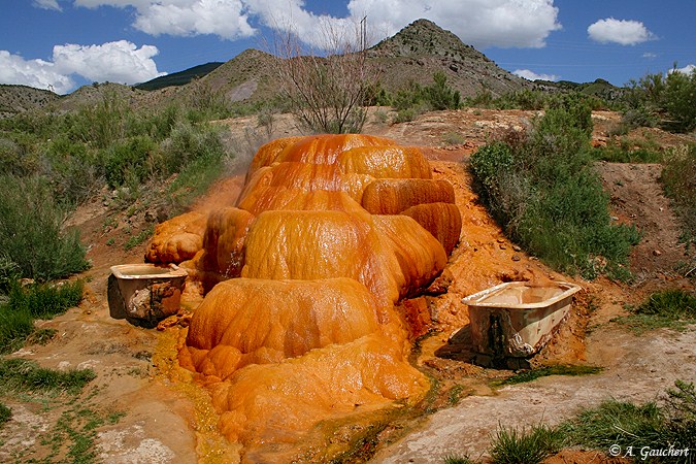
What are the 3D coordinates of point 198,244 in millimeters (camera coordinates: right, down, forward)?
(-2454, 212, 8430)

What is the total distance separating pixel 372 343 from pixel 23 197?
6429 millimetres

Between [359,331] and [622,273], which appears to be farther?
[622,273]

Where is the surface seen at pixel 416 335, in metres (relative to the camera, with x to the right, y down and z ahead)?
(0.87, 1.33, 6.59)

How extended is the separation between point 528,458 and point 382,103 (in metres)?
18.3

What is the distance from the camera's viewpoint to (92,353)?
18.8ft

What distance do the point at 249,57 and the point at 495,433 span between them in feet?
145

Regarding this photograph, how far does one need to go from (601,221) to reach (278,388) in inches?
267

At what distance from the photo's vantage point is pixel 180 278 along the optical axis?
22.9ft

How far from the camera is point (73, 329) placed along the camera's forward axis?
6367 millimetres

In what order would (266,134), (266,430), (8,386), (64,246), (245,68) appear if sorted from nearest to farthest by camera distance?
(266,430)
(8,386)
(64,246)
(266,134)
(245,68)

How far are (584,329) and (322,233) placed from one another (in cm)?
350

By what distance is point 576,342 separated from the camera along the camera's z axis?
6.02 m

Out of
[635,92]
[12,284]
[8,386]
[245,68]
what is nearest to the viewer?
[8,386]

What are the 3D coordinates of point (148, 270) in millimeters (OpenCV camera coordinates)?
(-2988, 581, 7711)

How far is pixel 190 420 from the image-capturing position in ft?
14.2

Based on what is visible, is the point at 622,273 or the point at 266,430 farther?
the point at 622,273

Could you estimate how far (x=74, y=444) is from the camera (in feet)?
12.5

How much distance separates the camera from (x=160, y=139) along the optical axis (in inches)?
634

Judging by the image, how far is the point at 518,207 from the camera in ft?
29.2

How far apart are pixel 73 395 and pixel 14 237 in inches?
168

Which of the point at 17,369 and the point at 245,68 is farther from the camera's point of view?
the point at 245,68

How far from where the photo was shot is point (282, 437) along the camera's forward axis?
157 inches
